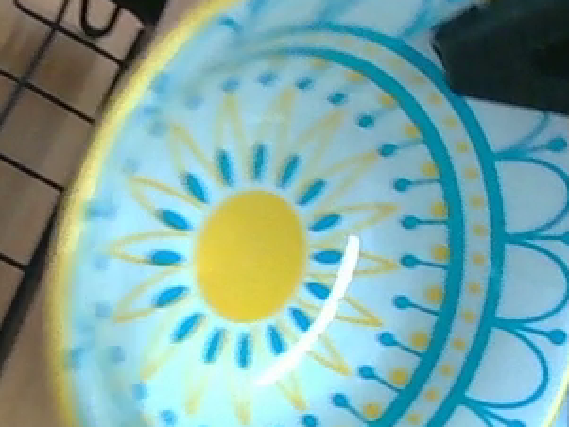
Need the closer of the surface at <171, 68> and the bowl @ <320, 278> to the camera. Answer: surface at <171, 68>
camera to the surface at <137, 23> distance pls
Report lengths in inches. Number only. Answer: 13.7
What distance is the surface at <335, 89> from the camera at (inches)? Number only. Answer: 6.3
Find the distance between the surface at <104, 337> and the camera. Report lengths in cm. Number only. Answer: 14.3
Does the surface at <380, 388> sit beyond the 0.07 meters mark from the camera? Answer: yes
